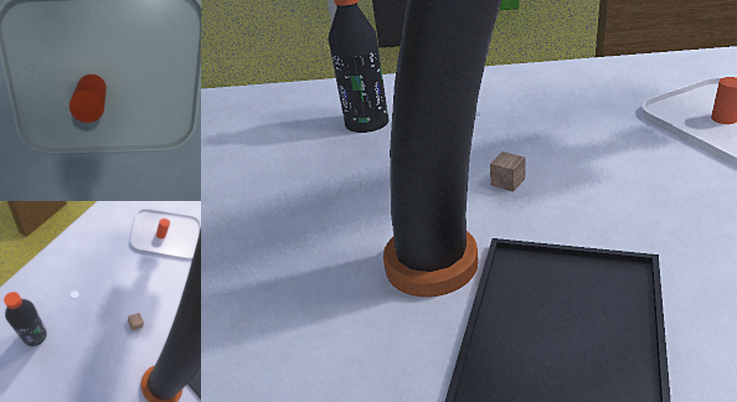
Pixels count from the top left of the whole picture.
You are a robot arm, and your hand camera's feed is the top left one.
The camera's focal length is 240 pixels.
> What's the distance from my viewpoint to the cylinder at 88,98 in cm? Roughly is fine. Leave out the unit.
22
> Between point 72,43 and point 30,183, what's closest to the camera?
point 72,43
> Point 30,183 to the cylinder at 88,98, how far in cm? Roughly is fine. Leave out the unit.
18
